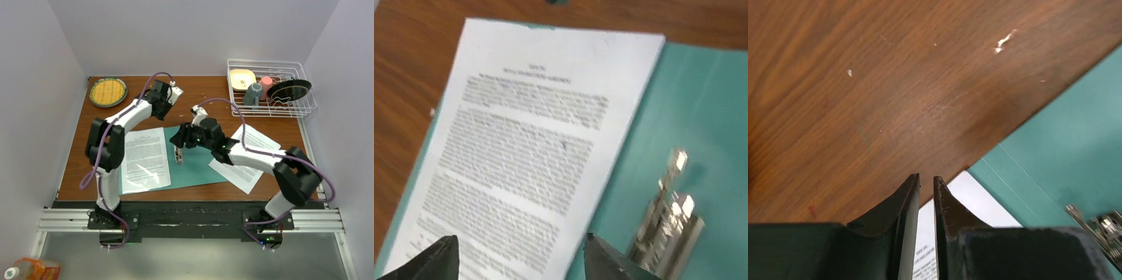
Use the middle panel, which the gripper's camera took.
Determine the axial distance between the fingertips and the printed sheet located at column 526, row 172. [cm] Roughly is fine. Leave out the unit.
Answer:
14
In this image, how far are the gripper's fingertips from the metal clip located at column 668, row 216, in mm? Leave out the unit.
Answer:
132
